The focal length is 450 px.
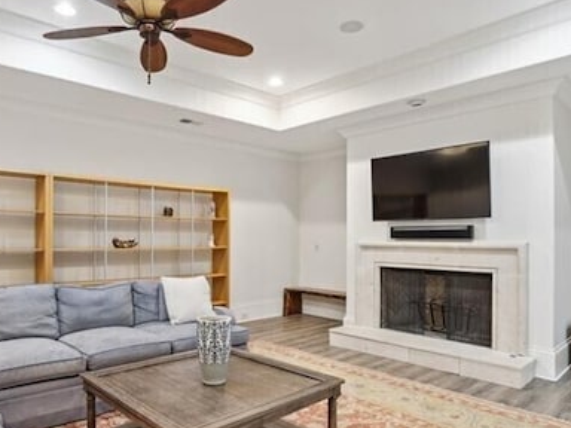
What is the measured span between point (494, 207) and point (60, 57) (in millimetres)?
4276

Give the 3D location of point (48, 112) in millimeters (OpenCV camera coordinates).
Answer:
(-2490, -1069, 4569)

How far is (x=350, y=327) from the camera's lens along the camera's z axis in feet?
18.0

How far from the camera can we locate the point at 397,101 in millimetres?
4820

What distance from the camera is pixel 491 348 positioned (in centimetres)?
460

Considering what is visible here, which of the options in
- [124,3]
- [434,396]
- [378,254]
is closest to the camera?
[124,3]

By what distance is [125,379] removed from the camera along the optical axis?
2553mm

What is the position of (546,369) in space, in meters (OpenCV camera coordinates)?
(2.29, 1.39, 4.25)

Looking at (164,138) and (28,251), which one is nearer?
(28,251)

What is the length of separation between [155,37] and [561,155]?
12.8 feet

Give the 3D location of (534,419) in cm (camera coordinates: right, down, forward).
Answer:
(170, 143, 329)

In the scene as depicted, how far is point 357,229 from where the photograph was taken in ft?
18.8

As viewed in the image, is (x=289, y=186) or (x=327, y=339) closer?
(x=327, y=339)

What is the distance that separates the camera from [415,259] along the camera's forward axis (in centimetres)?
514

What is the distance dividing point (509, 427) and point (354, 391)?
1088mm

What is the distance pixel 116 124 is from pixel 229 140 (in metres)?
1.65

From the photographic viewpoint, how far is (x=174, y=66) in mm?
4537

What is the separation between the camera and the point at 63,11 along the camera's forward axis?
3.37 m

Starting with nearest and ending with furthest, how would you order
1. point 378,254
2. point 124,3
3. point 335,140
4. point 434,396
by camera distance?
point 124,3
point 434,396
point 378,254
point 335,140

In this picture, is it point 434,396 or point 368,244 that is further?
point 368,244

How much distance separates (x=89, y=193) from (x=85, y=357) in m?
2.38

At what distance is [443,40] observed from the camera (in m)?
4.25

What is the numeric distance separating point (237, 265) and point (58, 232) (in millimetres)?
2552
